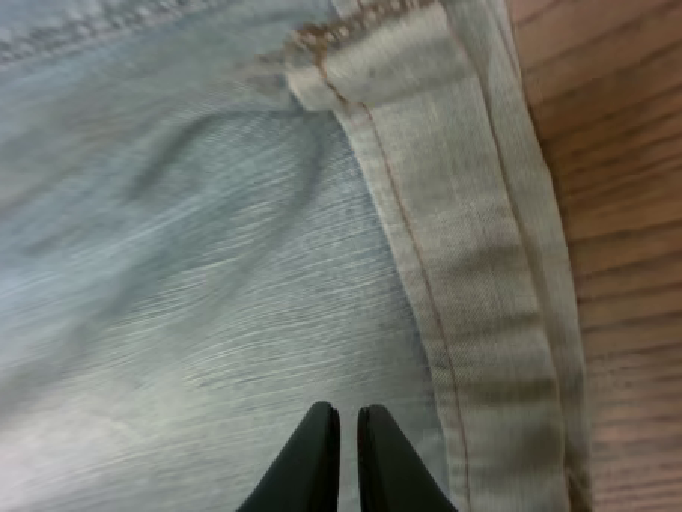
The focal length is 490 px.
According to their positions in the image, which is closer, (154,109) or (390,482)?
(390,482)

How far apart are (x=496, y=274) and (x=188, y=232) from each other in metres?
0.099

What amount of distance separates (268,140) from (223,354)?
0.079m

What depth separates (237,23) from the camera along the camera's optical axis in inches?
5.49

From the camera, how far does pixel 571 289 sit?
13.8cm

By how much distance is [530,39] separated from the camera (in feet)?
0.402

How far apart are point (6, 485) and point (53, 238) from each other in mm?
142

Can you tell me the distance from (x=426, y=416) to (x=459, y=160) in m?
0.084

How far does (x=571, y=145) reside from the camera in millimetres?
127

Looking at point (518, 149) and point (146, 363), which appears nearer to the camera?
point (518, 149)

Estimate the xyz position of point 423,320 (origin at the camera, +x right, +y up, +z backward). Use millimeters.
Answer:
(26, -20, -152)

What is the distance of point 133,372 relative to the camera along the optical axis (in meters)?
0.191

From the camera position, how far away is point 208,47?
0.144m

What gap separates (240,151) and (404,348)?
3.18 inches

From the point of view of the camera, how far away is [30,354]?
0.201 meters

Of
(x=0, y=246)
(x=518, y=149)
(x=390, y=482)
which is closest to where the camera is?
(x=390, y=482)

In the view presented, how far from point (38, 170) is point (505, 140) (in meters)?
0.157

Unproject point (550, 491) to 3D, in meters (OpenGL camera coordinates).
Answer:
(0.068, -0.077, -0.158)

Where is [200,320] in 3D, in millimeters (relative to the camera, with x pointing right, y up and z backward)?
(-50, -23, -174)

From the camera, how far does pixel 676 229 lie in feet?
0.416

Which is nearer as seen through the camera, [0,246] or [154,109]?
[154,109]

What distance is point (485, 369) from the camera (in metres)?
0.151

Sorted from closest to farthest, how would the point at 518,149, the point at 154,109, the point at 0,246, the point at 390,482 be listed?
the point at 390,482
the point at 518,149
the point at 154,109
the point at 0,246
